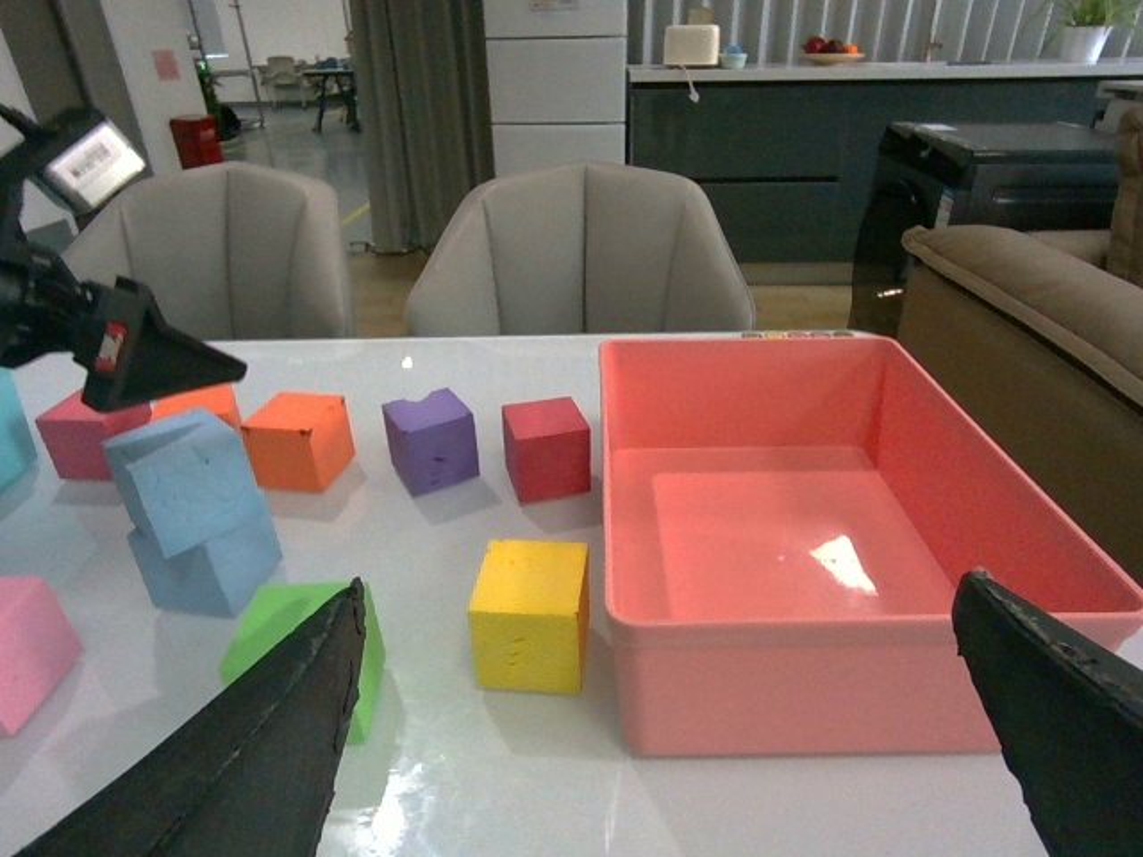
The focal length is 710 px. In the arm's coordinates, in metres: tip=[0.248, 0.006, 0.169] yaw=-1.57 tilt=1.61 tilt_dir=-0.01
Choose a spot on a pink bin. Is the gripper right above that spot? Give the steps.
Pink bin: at (804, 679)
Going straight down, the gripper lands: below the image
Error right in the image ~ 0.093 m
Error up in the image ~ 0.161 m
Image right, in the arm's axes = (cos(yaw), sin(yaw)) = (cos(-1.57), sin(-1.57)) = (0.001, -1.000)
Image up, in the arm's axes = (-sin(yaw), cos(yaw)) = (1.000, 0.001)
Move = error right * image right + error up * image up = 0.093 * (0.001, -1.000) + 0.161 * (1.000, 0.001) = (0.161, -0.093) m
Goal = tip + move = (0.248, 0.006) + (0.161, -0.093) = (0.409, -0.087) m
Length of the move = sqrt(0.161**2 + (-0.093)**2) = 0.186 m
Lined up (within 0.02 m)? 0.186 >= 0.02, so no
